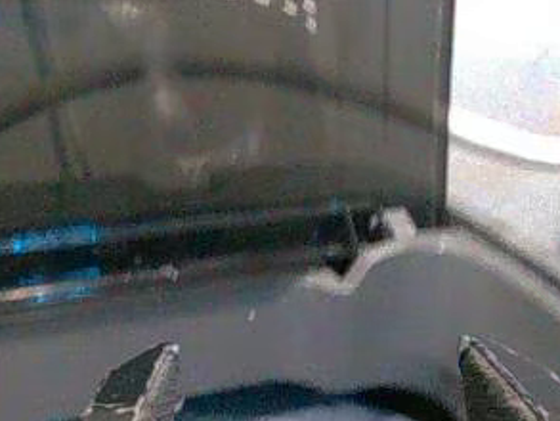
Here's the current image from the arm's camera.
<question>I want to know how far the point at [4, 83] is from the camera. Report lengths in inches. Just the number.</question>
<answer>14.5</answer>
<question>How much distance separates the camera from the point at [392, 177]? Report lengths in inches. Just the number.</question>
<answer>17.9</answer>
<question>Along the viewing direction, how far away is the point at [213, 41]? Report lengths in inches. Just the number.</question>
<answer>15.7</answer>
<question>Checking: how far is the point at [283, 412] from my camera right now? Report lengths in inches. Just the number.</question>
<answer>18.2</answer>
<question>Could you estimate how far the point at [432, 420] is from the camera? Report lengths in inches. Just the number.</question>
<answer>17.9</answer>
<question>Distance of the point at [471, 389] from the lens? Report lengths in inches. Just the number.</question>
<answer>4.1</answer>
